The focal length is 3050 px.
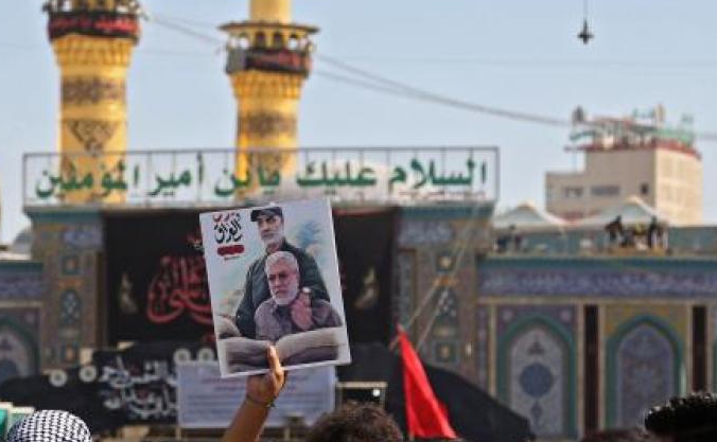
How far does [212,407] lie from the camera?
4482 cm

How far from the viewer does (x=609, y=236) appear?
5126 centimetres

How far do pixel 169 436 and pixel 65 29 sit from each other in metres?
7.34

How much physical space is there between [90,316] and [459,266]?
589 cm

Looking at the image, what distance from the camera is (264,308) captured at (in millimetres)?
9125

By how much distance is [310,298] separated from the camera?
9286mm

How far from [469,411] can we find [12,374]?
8957mm

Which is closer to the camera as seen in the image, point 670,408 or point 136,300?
point 670,408

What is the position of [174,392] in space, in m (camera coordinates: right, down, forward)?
(-2.74, 2.56, 45.34)

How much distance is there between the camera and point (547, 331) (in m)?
47.2

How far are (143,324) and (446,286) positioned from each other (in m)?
4.69

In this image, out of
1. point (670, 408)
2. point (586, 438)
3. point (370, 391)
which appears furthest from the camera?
point (370, 391)

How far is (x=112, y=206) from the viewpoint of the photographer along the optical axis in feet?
157

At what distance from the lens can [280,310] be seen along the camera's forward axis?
9.18m

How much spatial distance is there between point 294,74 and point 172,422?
7991 mm

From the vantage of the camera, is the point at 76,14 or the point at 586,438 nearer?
the point at 586,438

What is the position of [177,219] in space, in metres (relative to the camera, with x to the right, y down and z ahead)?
(-2.80, -0.02, 47.17)

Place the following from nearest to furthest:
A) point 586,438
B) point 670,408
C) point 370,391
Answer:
point 586,438
point 670,408
point 370,391

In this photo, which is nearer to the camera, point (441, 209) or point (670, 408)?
point (670, 408)

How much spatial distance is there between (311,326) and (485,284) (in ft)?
125

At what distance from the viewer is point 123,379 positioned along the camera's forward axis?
4561 cm

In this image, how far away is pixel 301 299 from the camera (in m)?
9.28

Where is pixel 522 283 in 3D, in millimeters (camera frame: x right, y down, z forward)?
(2535, 969, 47198)
